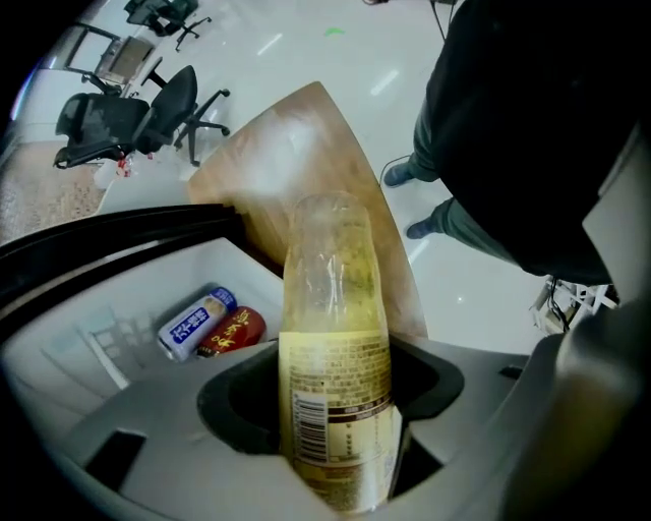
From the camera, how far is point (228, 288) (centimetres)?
23.9cm
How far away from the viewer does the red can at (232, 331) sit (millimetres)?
194mm
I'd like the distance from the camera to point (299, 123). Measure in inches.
8.1in
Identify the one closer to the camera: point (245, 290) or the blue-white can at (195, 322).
the blue-white can at (195, 322)
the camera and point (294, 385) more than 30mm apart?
yes
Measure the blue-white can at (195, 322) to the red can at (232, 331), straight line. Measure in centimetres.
5.6cm
